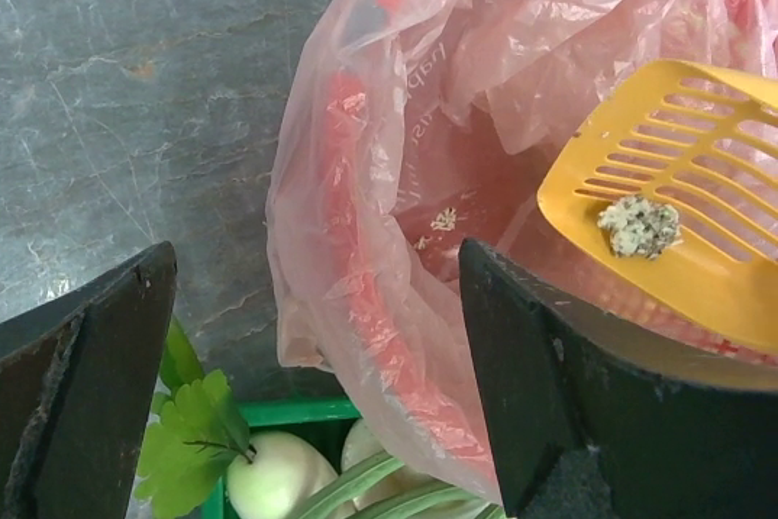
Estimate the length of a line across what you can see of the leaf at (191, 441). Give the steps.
Real size ≈ 6.4 cm
Opposite edges: (143, 499), (232, 394)
Size in pixels = √((232 - 143)² + (499 - 394)²) = 138 px
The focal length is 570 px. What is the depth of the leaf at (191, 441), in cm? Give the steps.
Distance = focal length × real size / size in pixels = 570 × 6.4 / 138 = 26.4 cm
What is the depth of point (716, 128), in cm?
18.3
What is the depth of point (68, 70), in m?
0.373
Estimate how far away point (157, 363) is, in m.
0.135
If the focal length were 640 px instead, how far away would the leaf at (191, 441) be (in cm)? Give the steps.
Distance = focal length × real size / size in pixels = 640 × 6.4 / 138 = 29.7 cm
